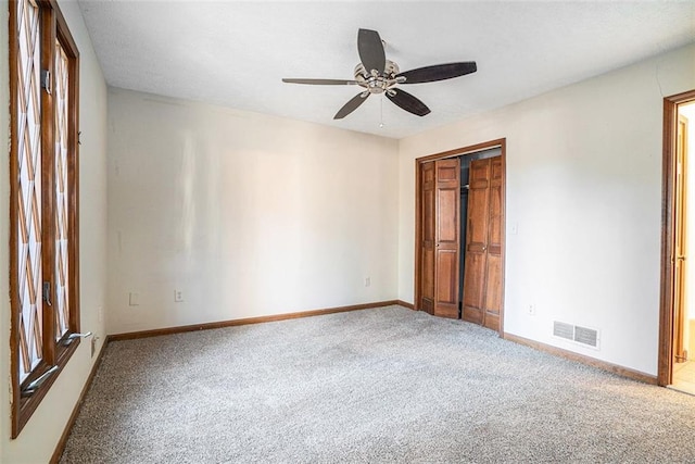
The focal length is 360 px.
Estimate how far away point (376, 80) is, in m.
2.482
